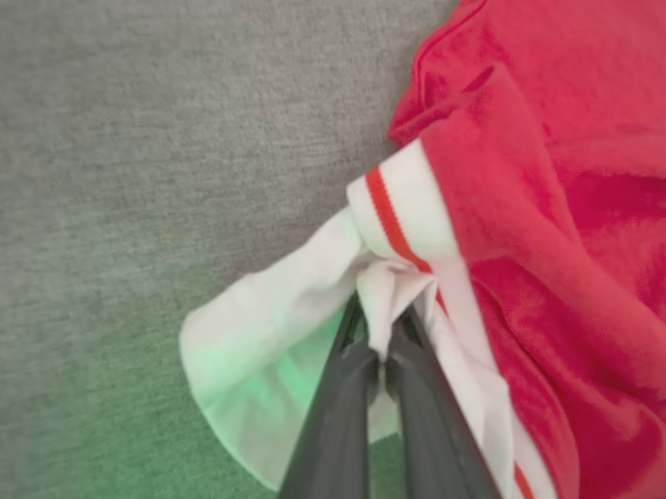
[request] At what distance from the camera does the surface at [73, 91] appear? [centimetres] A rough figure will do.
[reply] 9
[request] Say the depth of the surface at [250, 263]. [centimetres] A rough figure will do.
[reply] 9
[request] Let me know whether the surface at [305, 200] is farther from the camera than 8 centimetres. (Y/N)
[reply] Y
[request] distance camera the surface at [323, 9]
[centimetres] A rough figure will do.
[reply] 10
